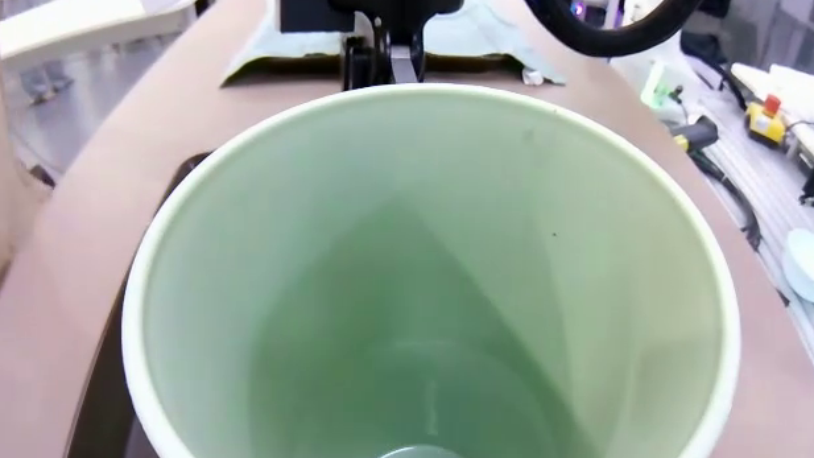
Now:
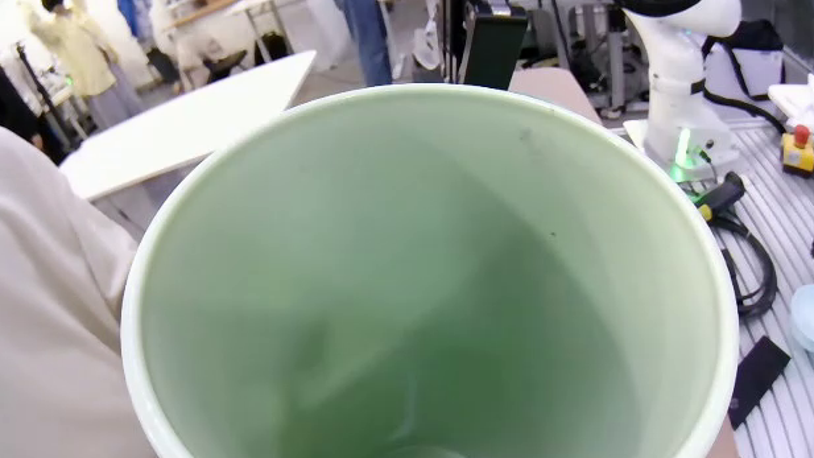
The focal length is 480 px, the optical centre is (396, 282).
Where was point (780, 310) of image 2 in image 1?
[767, 256]
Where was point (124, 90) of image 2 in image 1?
[37, 0]
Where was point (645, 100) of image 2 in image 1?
hidden
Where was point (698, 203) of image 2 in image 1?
[675, 132]
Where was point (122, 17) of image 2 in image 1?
out of view
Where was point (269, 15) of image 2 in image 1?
out of view
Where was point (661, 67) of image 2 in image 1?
out of view
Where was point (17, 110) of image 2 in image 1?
out of view
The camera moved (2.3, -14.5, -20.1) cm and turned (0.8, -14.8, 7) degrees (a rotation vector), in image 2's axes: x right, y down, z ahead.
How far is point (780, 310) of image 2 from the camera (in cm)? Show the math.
Same point in image 1: (767, 256)
Lens distortion: too large to triangulate
Depth ≈ 57.8 cm
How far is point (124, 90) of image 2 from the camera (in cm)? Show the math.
Same point in image 1: (37, 0)
Lens distortion: too large to triangulate
Depth ≈ 261.0 cm
